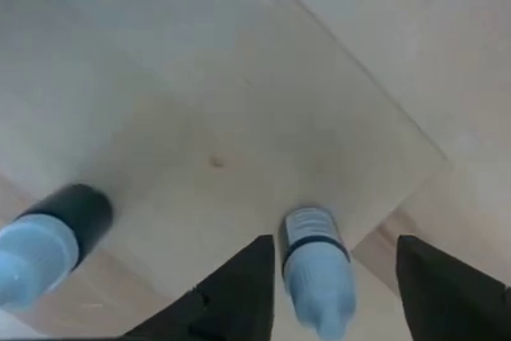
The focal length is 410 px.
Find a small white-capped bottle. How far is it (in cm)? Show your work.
Pixel: (318, 279)
Opposite edges: (284, 282), (350, 268)
Apparent size = √((350 − 284)² + (282 − 268)²) = 67 px
Real size ≈ 1.7 cm
Distance from the camera = focal length × real size / apparent size = 410 × 1.7 / 67 = 10.4 cm
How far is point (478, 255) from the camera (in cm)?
14.1
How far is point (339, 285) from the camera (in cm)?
9.8
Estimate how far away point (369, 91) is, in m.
0.120
